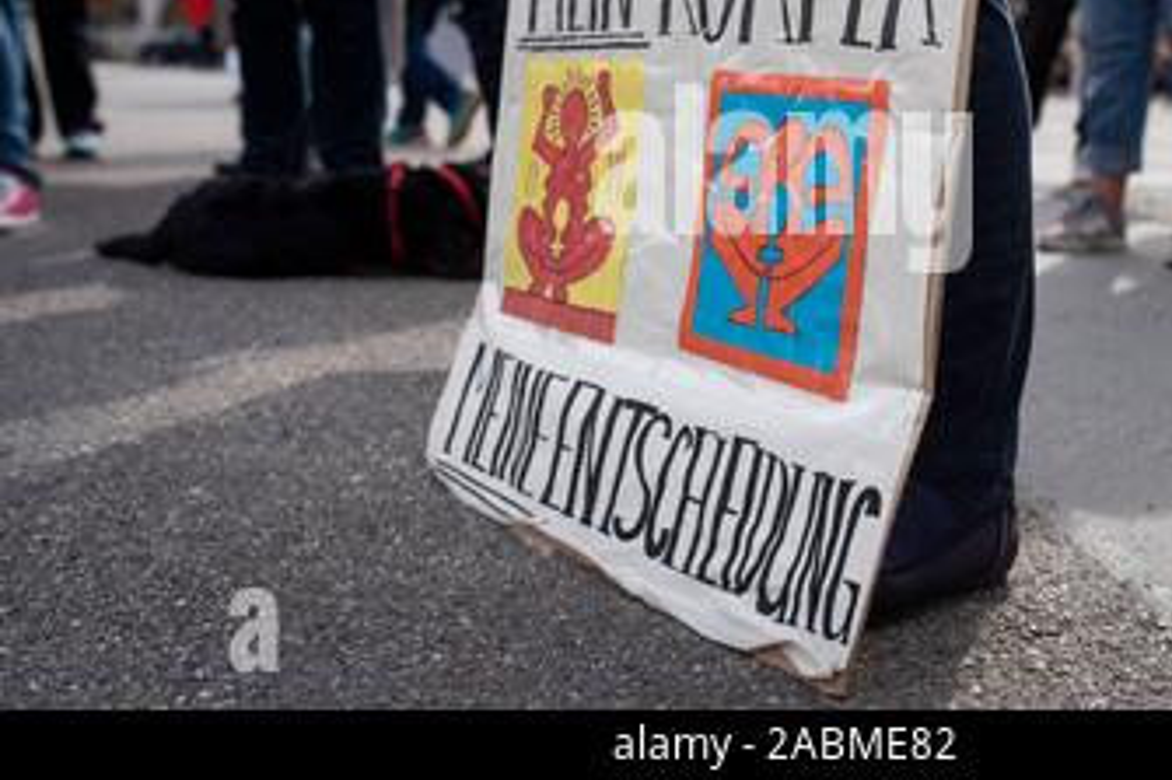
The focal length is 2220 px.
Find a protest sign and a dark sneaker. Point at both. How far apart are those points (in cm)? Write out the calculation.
Protest sign: at (722, 232), depth ≈ 246.7 cm
Dark sneaker: at (949, 568), depth ≈ 240.6 cm
Offset across the image ≈ 44.0 cm
Depth offset = 246.7 - 240.6 = 6.1 cm
Total distance = √(offset across the image² + depth offset²) = √(44.0² + 6.1²) = 44.4 cm
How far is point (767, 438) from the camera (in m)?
2.387
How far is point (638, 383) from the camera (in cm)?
252.0
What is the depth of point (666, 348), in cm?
251.2
